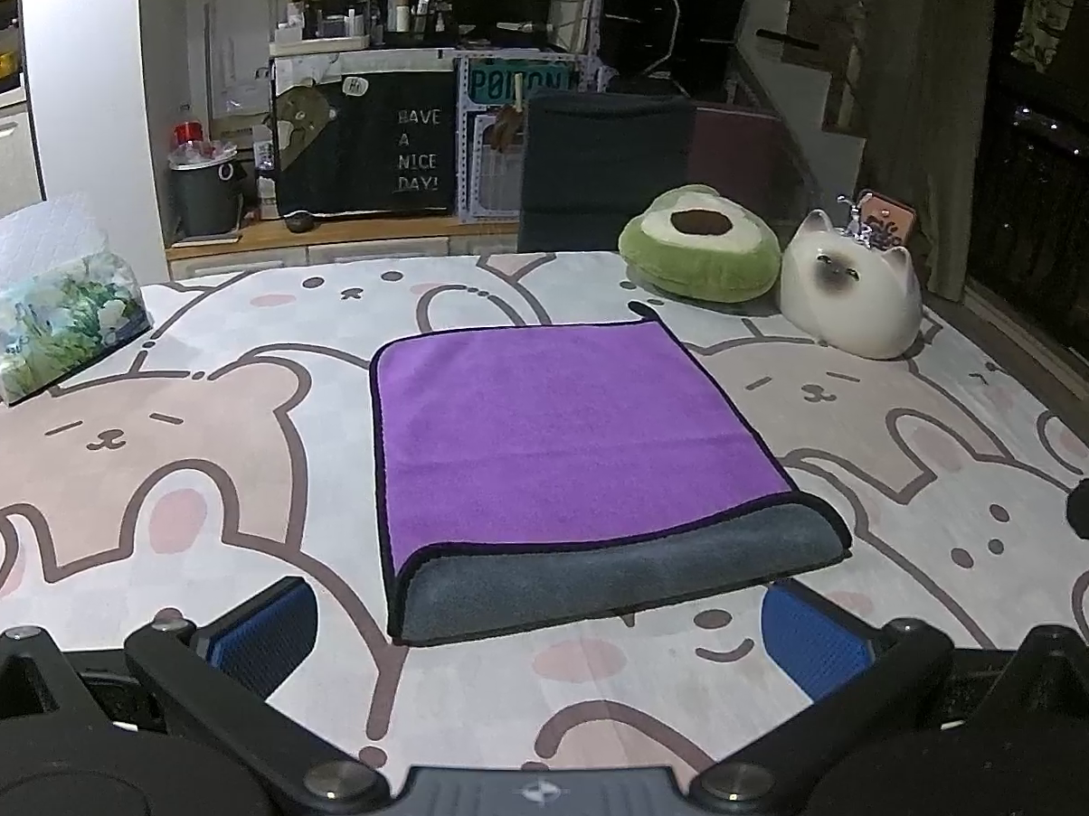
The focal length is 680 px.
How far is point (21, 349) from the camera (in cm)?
48.2
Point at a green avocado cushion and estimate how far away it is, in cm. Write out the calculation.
Position in the image: (699, 246)
Edge pixels: (642, 214), (770, 288)
Size in pixels = √((770 - 642)² + (288 - 214)²) = 148 px
Real size ≈ 16.0 cm
Distance = focal length · real size / size in pixels = 680 · 16.0 / 148 = 73.5 cm
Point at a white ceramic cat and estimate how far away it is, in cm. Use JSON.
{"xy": [855, 295], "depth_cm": 63.2}
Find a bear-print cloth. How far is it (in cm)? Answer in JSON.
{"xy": [202, 466], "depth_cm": 45.8}
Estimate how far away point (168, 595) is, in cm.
36.2
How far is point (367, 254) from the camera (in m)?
2.193
